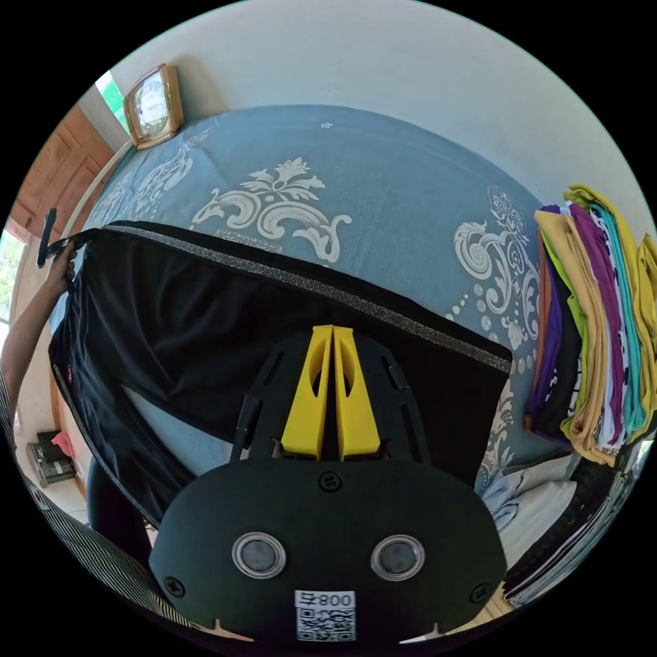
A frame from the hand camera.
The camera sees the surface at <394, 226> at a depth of 20 cm.
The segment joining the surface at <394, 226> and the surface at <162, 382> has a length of 34 cm.
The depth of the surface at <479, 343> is 17 cm.
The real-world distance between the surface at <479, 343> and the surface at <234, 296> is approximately 27 cm.
